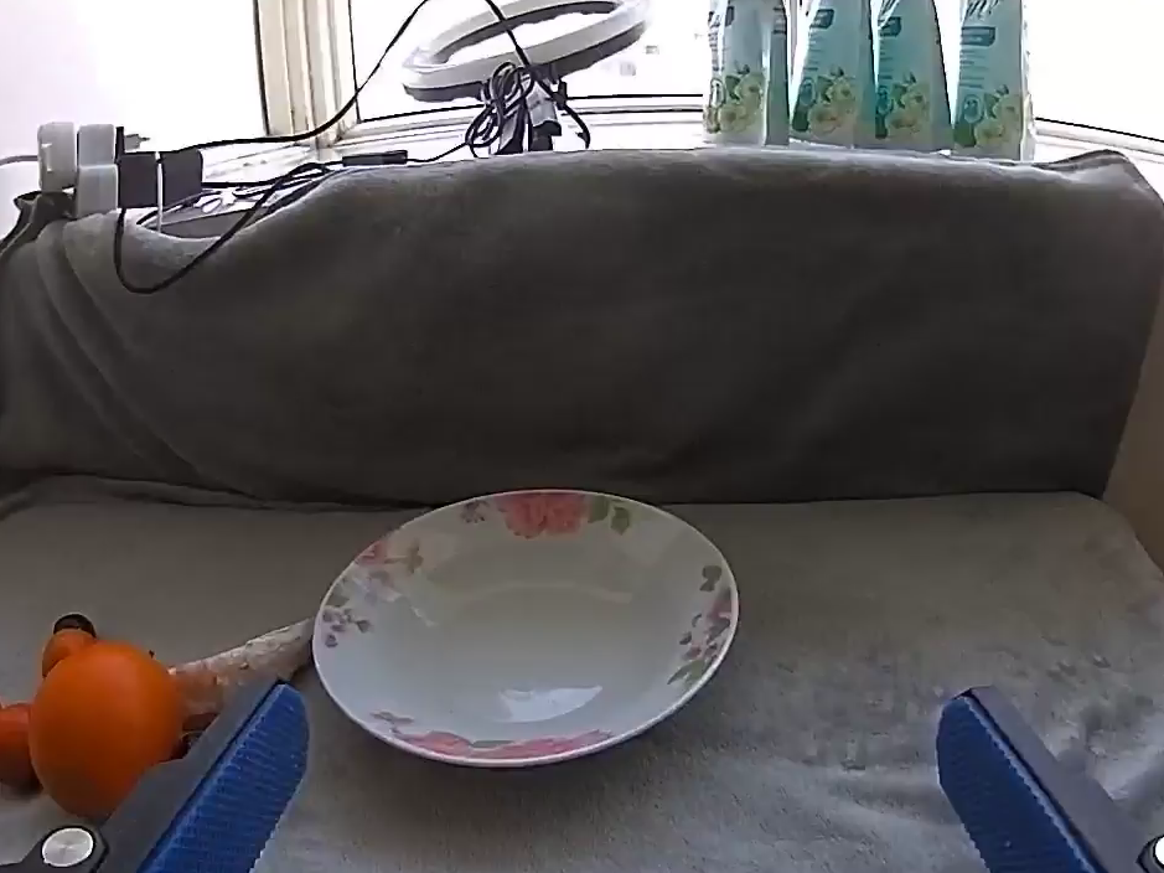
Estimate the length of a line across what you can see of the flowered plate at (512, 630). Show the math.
Physical span ≈ 17.6 cm
Opposite edges: (315, 654), (737, 601)
Span in the image = √((737 − 315)² + (654 − 601)²) = 425 px
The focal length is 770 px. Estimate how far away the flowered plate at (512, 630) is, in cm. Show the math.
Depth = focal length × physical span ÷ span in the image = 770 × 17.6 ÷ 425 = 31.9 cm
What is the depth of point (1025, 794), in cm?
7.8
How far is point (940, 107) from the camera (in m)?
0.478
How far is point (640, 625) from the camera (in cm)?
33.0
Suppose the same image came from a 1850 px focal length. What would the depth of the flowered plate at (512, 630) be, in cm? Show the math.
Depth = focal length × physical span ÷ span in the image = 1850 × 17.6 ÷ 425 = 76.6 cm
